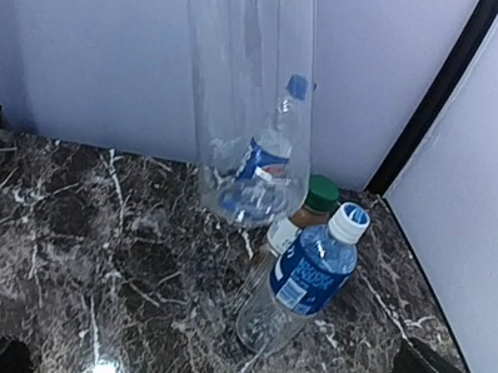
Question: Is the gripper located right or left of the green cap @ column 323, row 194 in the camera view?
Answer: left

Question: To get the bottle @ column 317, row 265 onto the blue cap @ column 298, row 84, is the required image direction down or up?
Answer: up

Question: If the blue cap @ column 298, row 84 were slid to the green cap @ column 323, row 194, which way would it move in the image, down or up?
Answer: down

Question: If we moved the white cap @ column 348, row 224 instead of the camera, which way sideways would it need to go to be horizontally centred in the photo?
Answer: left

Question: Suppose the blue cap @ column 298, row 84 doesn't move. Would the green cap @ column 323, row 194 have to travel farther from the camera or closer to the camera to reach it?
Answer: closer

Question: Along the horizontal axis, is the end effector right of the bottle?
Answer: no

